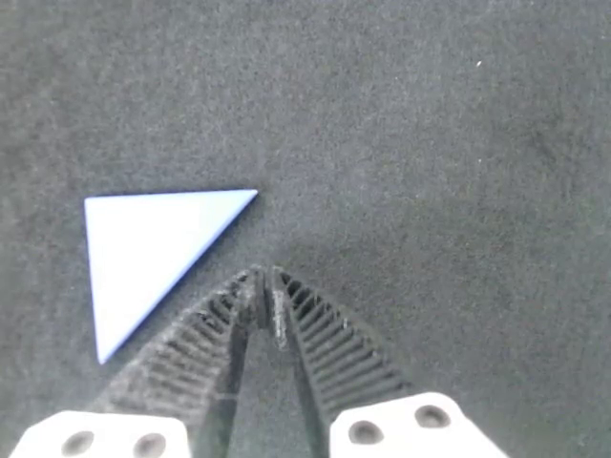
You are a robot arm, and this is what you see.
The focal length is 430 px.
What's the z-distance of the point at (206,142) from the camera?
13.5 cm
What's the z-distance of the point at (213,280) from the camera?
13.7 cm
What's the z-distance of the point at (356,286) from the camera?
14.5 cm
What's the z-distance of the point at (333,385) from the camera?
8.5 cm
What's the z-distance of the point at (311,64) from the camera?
13.8 cm
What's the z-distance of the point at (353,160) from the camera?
14.2 cm
